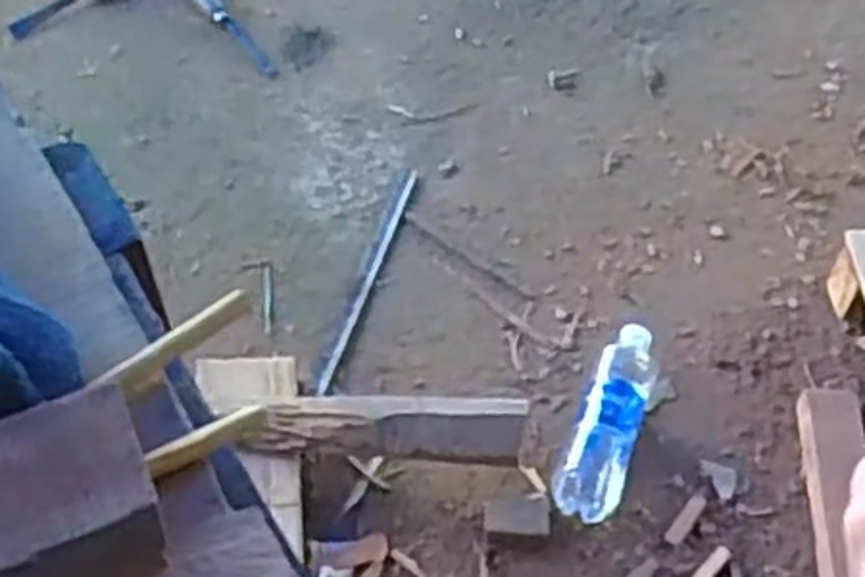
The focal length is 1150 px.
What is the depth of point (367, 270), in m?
1.307
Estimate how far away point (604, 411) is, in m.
1.127
